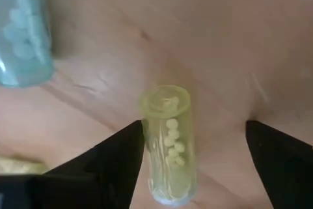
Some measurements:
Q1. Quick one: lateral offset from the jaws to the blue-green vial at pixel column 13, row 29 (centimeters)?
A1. 6.8 cm left

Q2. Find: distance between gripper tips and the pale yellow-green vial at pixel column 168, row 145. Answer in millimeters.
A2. 18 mm

